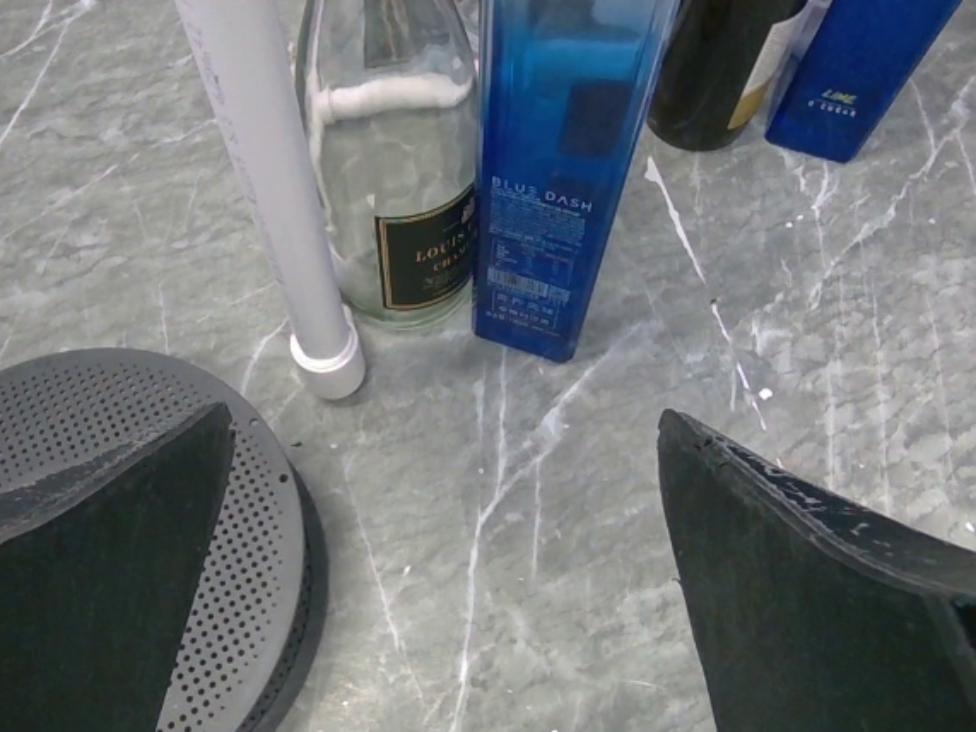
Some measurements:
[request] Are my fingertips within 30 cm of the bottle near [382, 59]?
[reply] yes
